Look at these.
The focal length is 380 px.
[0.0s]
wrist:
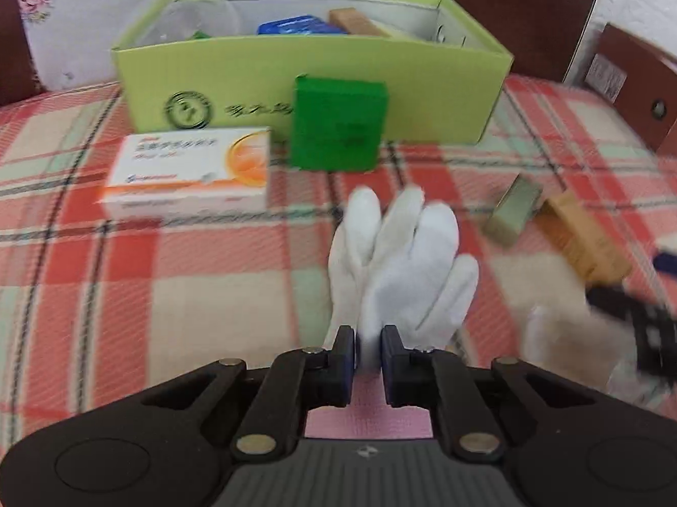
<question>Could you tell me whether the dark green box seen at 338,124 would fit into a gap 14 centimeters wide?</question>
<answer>Yep</answer>
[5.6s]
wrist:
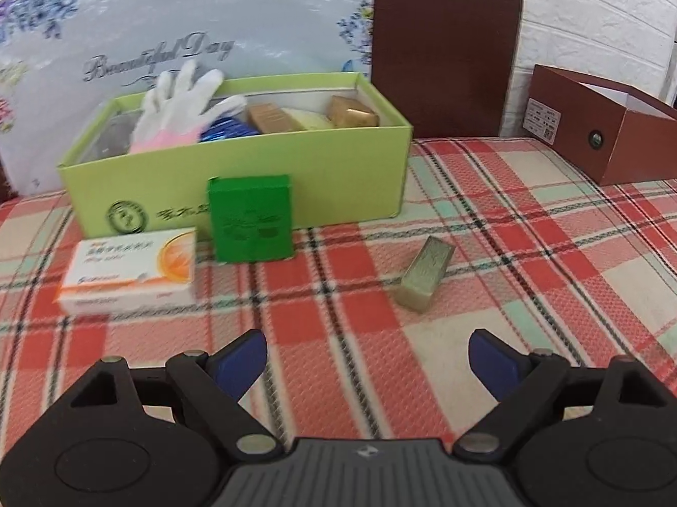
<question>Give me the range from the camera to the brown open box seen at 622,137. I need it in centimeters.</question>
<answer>37.2 centimeters</answer>
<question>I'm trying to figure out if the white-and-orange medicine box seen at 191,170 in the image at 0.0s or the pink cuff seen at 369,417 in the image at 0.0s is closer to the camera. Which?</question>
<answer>The pink cuff</answer>
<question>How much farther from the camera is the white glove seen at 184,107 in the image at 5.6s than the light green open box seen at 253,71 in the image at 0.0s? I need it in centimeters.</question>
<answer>7.8 centimeters</answer>
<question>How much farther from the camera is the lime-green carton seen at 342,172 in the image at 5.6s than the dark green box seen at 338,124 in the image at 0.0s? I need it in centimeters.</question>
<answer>5.1 centimeters</answer>
